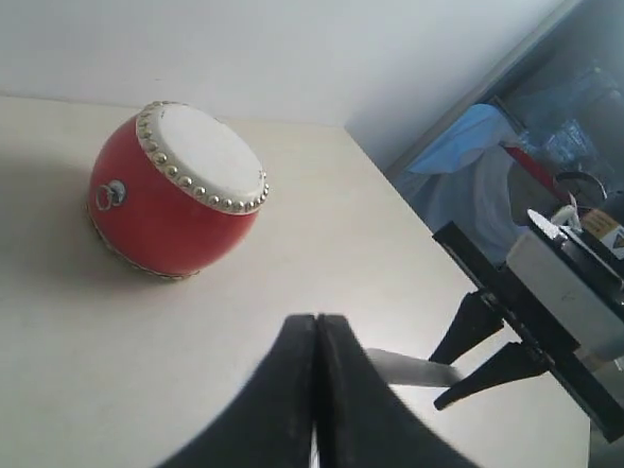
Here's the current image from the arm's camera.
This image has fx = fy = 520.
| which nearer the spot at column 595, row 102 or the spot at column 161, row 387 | the spot at column 161, row 387 |
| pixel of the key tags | key tags not found |
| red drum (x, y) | column 174, row 194 |
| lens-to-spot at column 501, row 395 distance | 0.742m |
